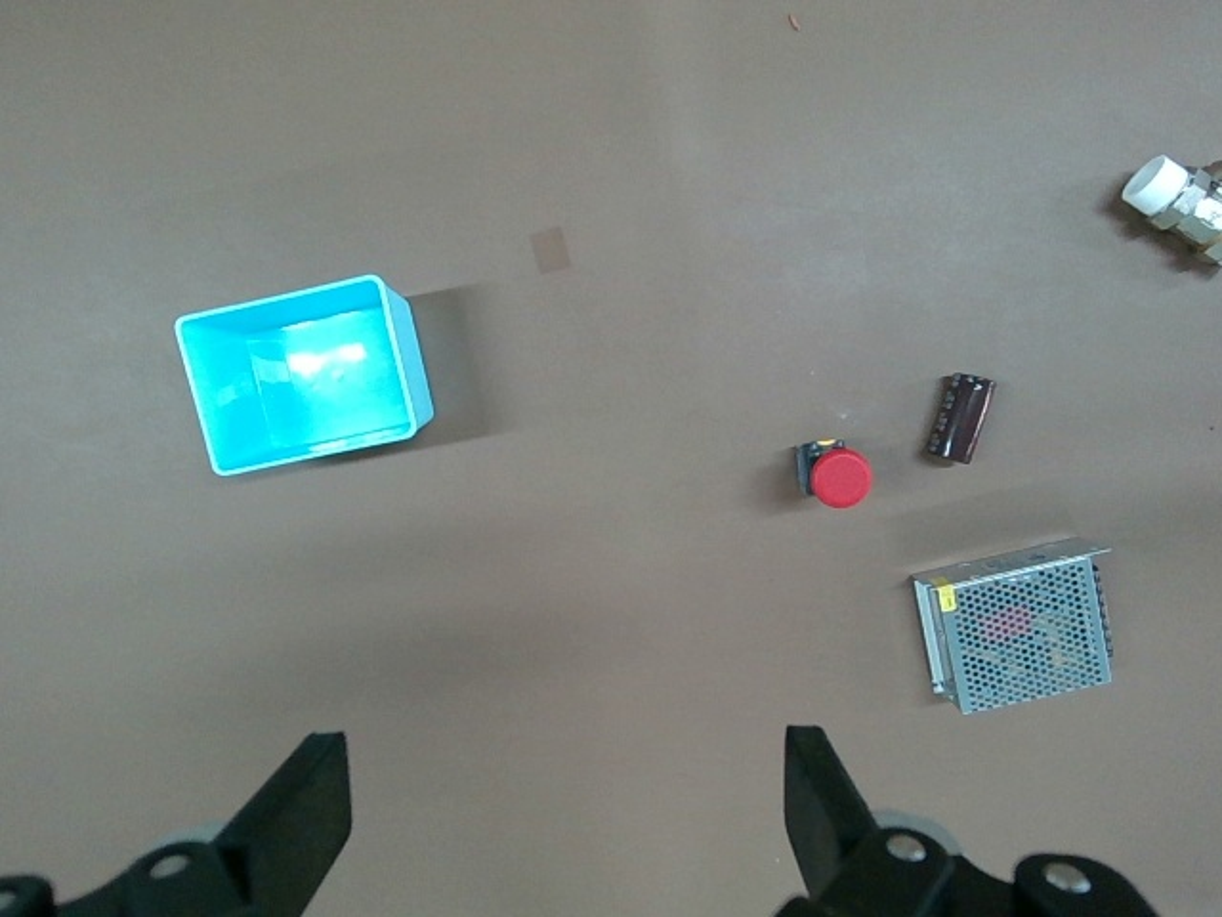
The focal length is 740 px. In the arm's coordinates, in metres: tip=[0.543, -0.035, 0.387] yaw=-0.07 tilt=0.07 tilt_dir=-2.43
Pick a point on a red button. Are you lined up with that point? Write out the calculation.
Red button: pixel (842, 476)
Going straight down, the gripper lands at: (630, 476)
Gap right in the image ≈ 0.141 m
Gap up in the image ≈ 0.010 m
Image right, in the arm's axes = (cos(yaw), sin(yaw)) = (cos(-0.07), sin(-0.07)) = (0.998, -0.070)
Image up, in the arm's axes = (-sin(yaw), cos(yaw)) = (0.070, 0.998)
Move = gap right · image right + gap up · image up = 0.141 · (0.998, -0.070) + 0.010 · (0.070, 0.998) = (0.141, 0.000) m
Target = tip + move = (0.543, -0.035) + (0.141, 0.000) = (0.684, -0.035) m
Distance to move = √(0.141² + 0.000²) = 0.141 m
Lined up (within 0.02 m)? 0.141 ≥ 0.02, so no
